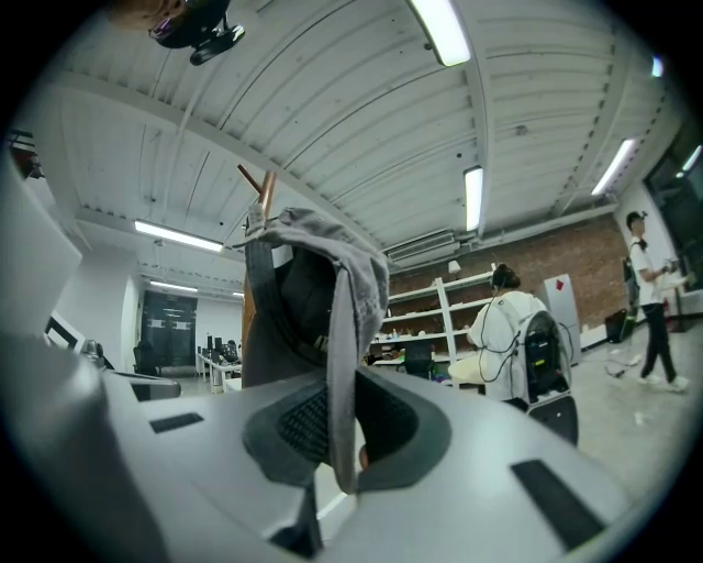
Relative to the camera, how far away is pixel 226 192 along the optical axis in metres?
1.51

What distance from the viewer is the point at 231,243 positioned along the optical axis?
94.66 inches

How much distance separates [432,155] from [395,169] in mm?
422

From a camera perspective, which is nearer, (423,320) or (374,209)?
(374,209)

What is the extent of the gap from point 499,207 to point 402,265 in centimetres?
223.5

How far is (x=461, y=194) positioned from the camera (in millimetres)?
1944

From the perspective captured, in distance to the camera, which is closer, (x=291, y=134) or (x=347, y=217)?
(x=291, y=134)

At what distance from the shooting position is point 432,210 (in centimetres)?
229.4

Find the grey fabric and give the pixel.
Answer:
(328, 320)

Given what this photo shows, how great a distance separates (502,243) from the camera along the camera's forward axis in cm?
255.9

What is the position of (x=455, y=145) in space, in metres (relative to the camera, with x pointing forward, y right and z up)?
(1.258, 1.044, 1.393)

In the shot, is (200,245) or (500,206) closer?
(200,245)

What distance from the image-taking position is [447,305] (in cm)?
258.2

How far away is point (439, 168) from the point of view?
1.56 metres

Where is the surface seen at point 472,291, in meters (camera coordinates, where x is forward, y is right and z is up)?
(2.737, 2.252, -0.201)

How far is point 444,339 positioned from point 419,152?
291.2 cm

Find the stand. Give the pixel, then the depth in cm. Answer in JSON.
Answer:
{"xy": [268, 191], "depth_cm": 37.2}

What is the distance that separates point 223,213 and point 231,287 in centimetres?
244.8

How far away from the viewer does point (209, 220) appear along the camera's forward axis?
182.4 cm
